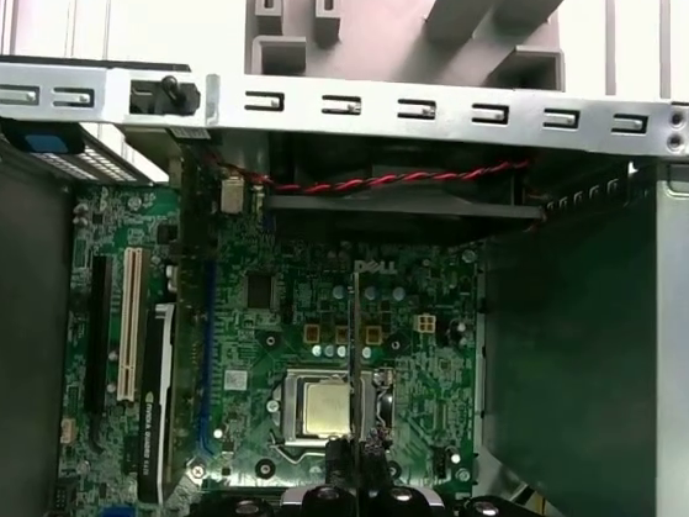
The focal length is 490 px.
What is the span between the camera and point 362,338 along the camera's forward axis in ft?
0.954

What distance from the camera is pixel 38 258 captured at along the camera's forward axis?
250 millimetres

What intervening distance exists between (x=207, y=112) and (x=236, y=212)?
15.7 centimetres

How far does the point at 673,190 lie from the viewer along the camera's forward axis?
0.543 feet

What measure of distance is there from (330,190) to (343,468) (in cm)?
8.1

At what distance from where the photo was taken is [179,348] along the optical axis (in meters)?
0.219

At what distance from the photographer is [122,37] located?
1.004ft

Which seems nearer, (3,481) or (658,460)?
(658,460)

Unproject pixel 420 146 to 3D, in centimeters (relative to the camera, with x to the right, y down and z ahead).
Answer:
(2.4, -3.5, 15.6)

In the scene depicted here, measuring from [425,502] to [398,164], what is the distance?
0.097 metres

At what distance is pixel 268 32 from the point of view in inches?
11.93

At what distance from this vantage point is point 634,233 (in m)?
0.176

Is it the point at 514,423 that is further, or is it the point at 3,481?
the point at 514,423

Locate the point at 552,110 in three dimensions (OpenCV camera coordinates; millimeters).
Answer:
(62, -44, 148)

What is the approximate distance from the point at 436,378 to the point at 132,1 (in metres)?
0.306

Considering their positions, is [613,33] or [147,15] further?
[613,33]

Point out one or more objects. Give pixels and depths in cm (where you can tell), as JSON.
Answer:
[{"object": "silver processor socket", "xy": [319, 406], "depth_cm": 28.3}, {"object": "ram", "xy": [353, 348]}]

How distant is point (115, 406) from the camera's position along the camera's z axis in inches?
10.78
